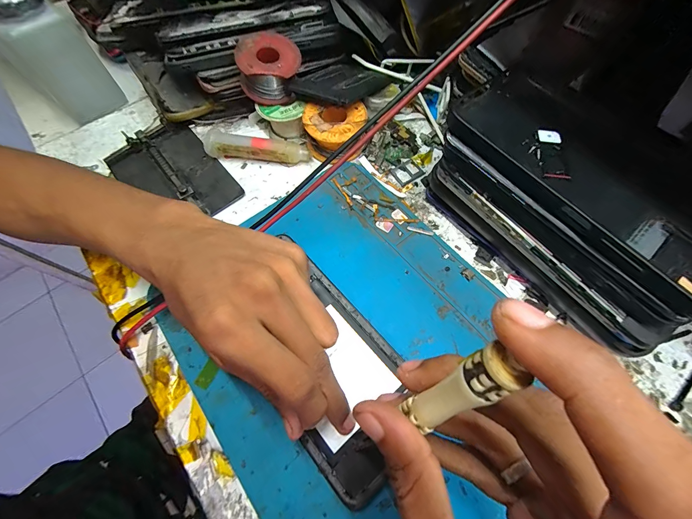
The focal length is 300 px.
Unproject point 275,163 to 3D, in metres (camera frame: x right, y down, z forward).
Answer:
(-0.063, -0.086, 0.271)

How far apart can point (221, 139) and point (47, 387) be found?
169.5 cm

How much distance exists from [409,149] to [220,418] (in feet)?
0.824

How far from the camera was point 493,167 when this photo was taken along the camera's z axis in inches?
7.00

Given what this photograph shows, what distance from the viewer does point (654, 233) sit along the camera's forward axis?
0.160 metres

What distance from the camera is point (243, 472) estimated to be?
171 millimetres

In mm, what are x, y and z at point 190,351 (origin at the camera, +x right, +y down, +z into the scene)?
(-104, 61, 201)

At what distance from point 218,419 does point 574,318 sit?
9.34 inches

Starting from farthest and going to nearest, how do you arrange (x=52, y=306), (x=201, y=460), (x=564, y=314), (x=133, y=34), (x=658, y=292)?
(x=52, y=306) → (x=133, y=34) → (x=564, y=314) → (x=201, y=460) → (x=658, y=292)

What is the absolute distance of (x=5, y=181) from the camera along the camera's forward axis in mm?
206

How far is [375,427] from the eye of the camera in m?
0.105

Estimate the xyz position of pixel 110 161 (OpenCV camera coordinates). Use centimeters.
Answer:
(-21.4, -8.9, 27.5)

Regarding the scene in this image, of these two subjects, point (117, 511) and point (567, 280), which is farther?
point (117, 511)

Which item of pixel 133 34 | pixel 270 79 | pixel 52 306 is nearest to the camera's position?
pixel 270 79

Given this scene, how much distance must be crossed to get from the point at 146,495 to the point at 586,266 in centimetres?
46.4

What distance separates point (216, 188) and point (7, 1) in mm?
205

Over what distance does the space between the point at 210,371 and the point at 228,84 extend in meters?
0.243

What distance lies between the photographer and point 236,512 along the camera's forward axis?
0.538 ft

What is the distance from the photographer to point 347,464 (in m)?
0.165

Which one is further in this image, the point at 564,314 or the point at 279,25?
the point at 279,25

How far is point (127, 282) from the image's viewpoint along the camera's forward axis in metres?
0.225

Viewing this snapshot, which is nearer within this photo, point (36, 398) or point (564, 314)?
point (564, 314)

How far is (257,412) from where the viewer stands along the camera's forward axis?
184 mm
